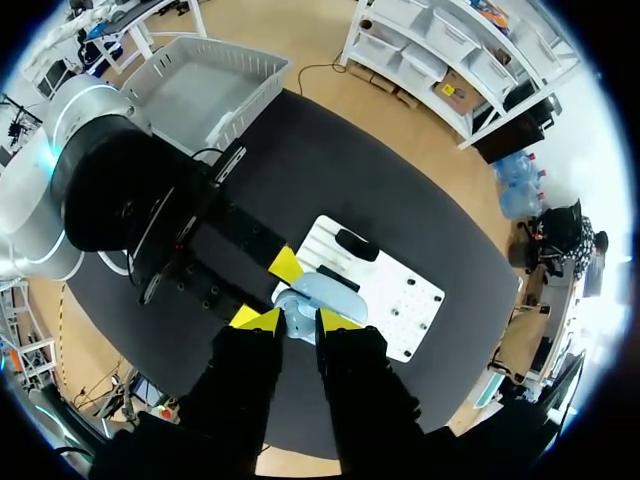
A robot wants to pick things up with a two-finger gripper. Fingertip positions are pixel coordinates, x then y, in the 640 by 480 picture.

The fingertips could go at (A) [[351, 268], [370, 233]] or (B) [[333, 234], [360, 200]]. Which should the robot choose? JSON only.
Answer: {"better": "A", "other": "finger_hits_object"}

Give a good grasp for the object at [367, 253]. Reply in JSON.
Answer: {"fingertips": [[345, 260], [359, 232]]}

